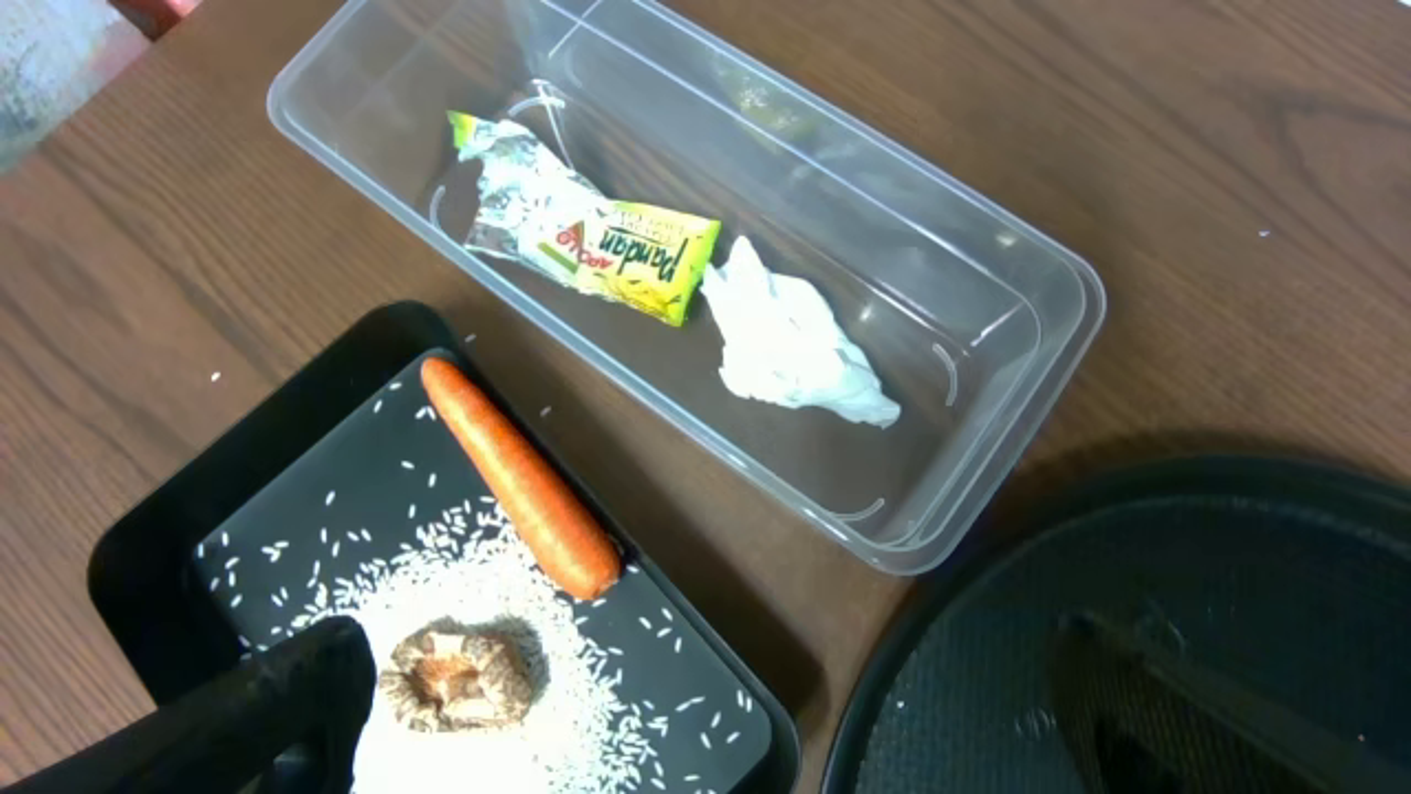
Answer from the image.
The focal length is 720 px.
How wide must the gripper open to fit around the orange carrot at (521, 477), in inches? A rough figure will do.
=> Close to 1 in.
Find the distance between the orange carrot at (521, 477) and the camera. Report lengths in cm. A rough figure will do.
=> Maybe 32 cm.
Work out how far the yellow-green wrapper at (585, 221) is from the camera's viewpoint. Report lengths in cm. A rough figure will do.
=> 35 cm.
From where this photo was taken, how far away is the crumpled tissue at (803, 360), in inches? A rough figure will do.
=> Looks like 12 in.
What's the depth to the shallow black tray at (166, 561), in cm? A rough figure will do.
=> Its depth is about 34 cm.
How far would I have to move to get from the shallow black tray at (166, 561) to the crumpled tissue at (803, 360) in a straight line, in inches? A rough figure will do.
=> Straight line: 12 in.
